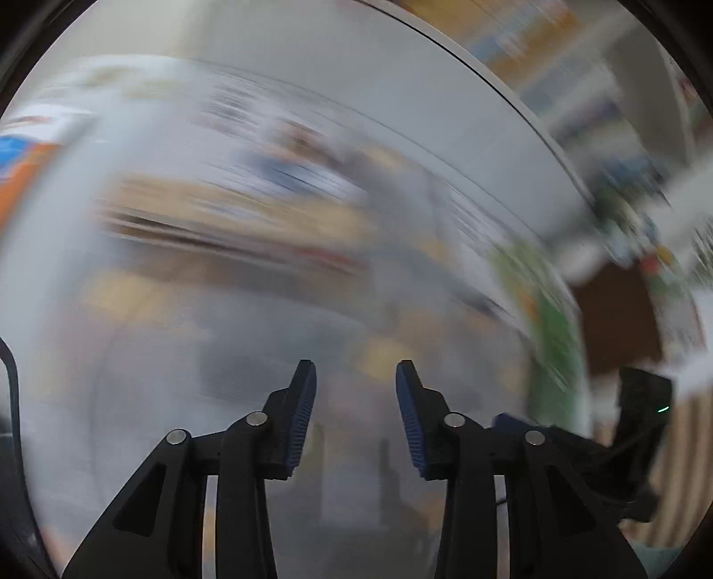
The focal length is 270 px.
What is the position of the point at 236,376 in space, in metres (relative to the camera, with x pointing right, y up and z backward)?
(-0.067, -0.045, -0.142)

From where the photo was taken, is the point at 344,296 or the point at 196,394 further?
the point at 344,296

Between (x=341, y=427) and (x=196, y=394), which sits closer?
(x=196, y=394)

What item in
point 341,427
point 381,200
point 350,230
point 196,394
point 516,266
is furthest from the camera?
point 516,266

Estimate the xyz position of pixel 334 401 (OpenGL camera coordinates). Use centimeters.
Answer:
(-1.2, -6.7, -16.5)

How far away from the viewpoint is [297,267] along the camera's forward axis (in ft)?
0.628

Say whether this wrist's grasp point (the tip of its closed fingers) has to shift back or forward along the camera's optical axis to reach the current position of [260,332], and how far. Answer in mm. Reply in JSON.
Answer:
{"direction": "forward", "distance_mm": 30}

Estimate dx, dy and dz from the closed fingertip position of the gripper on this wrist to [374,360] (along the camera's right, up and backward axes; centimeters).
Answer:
(1.5, -1.1, -6.1)

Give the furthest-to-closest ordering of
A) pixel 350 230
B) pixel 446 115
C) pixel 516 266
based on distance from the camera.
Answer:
pixel 516 266 → pixel 446 115 → pixel 350 230

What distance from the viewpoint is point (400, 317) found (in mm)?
220

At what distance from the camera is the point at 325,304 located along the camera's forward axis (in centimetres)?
19.1

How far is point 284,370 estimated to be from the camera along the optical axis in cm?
15.8

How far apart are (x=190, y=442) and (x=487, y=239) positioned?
40.8cm

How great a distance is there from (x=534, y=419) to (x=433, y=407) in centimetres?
30.6

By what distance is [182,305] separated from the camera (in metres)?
0.141

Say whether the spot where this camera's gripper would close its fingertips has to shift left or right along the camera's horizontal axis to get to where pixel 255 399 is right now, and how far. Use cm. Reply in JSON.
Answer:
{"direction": "left", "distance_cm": 5.6}

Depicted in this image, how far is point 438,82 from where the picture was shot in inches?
11.27

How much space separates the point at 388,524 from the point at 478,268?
11.43 inches

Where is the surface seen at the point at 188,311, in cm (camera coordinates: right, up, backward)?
(-9.8, -0.9, -14.2)

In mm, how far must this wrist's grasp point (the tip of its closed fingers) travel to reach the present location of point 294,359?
50

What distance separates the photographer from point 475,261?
317 millimetres

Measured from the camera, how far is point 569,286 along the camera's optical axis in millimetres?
543

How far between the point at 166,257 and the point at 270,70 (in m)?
0.325

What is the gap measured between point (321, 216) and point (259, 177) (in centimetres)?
6.5

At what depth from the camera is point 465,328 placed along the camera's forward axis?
0.259 metres

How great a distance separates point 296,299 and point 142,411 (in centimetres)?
12.3

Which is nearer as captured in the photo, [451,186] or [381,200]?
[381,200]
